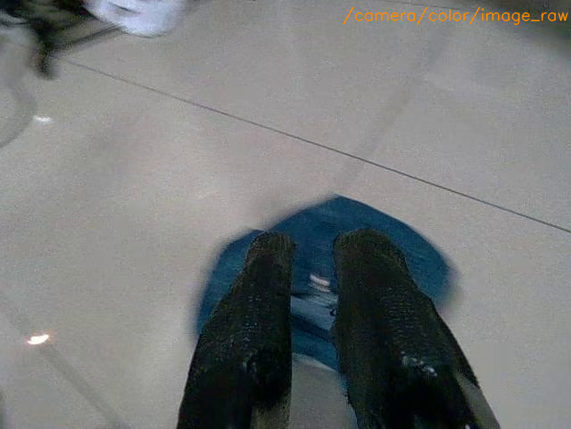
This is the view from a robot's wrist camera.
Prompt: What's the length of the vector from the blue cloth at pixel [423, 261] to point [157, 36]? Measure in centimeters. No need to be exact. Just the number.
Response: 103

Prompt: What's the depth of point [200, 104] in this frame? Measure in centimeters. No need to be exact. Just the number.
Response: 88

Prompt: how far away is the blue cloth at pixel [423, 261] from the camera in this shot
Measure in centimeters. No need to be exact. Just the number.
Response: 50

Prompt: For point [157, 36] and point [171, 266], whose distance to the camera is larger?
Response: point [157, 36]

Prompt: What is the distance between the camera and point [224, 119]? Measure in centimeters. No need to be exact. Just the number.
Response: 84

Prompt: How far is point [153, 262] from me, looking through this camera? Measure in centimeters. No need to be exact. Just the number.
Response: 64

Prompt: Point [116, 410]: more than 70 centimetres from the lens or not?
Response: No.

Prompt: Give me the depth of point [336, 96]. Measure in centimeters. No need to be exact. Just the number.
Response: 84

